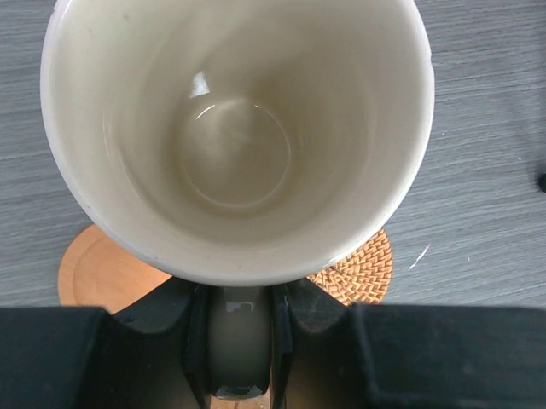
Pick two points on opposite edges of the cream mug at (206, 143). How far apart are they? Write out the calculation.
Actual size ≈ 8.6 cm
Opposite edges: (49, 143), (426, 143)
Apparent size = 426 - 49 = 377 px
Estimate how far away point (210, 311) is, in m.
0.103
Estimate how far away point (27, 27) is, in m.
0.229
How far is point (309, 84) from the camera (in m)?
0.132
